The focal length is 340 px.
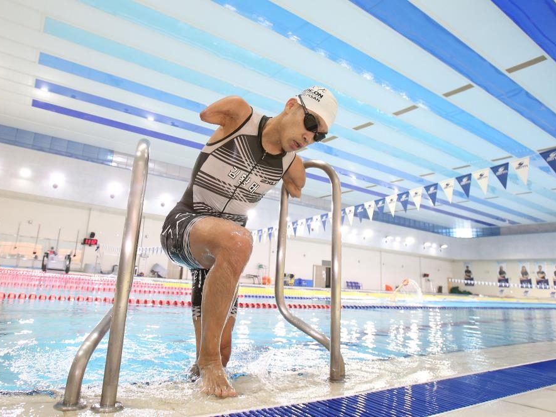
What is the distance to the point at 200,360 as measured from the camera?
1.20 m

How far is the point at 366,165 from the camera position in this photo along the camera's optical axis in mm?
14721

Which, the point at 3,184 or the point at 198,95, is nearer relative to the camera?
the point at 198,95

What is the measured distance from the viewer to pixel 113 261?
16107 mm

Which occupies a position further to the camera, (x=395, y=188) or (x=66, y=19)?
(x=395, y=188)

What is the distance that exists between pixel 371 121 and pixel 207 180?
1008 cm

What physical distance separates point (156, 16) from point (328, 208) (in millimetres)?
15511

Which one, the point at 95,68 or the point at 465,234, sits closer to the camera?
the point at 95,68

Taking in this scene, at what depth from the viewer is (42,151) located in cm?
1420

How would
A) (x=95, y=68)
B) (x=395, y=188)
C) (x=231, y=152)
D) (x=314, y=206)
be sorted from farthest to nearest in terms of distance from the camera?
(x=314, y=206) > (x=395, y=188) > (x=95, y=68) > (x=231, y=152)

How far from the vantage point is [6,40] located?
8.37 m

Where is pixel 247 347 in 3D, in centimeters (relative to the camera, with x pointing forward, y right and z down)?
(250, -23, 103)

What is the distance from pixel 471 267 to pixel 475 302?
16.8m

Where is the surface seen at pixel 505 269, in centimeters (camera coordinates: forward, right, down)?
(2713, 1808, 485)

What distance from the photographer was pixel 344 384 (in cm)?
139

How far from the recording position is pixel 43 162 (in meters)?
14.2

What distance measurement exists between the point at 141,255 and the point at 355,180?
11099 millimetres

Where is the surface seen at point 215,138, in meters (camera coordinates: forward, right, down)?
(1.46, -0.27, -0.30)

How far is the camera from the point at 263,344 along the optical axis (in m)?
2.73

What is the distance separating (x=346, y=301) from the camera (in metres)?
9.23

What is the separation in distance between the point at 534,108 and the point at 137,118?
12.2 meters

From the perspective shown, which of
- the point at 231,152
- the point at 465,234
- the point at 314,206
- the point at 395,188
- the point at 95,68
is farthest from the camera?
the point at 465,234

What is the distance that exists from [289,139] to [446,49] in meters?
7.36
